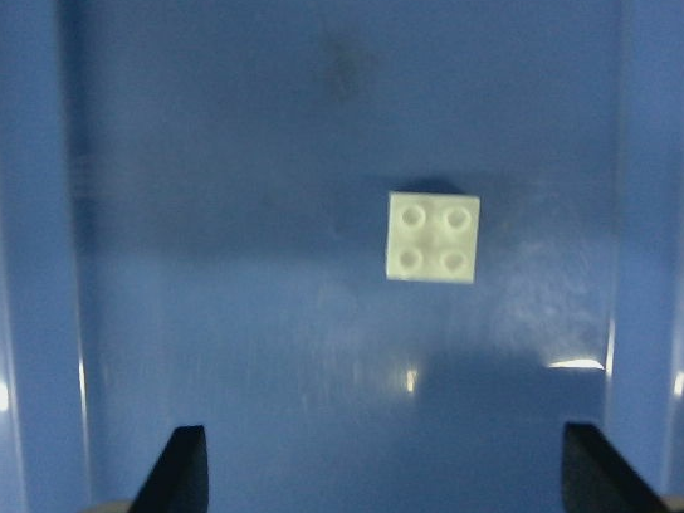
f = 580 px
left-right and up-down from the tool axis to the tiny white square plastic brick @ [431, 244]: right: 0.023 m, up: 0.042 m
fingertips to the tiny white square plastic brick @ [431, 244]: 0.089 m
